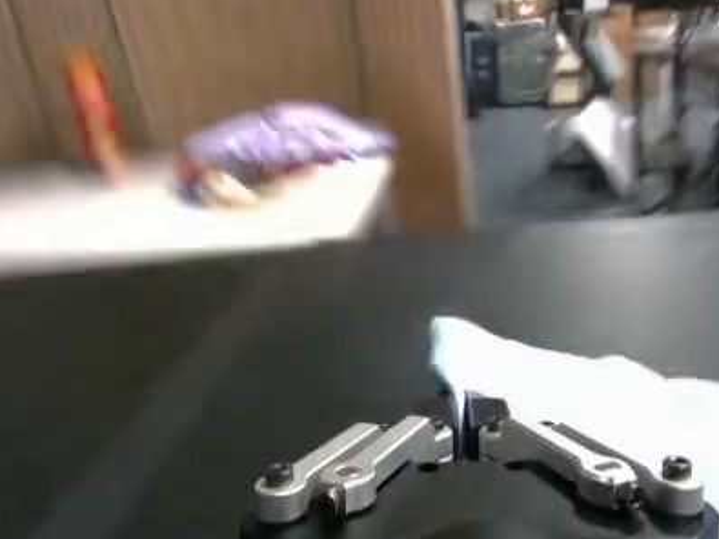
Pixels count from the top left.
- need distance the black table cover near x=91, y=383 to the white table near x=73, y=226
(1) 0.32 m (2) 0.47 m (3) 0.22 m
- 2
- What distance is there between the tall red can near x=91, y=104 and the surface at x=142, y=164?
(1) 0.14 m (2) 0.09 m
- 1
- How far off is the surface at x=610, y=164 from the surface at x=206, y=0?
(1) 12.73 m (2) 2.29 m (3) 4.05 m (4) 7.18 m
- 2
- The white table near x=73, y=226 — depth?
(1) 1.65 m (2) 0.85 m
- 2
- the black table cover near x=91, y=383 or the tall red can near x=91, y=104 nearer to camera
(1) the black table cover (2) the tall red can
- 1
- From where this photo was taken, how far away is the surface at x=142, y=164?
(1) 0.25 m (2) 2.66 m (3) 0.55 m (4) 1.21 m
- 4
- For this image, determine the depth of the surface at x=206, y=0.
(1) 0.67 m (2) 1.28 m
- 2
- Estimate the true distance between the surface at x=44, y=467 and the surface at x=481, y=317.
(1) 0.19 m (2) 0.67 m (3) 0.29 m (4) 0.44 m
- 3
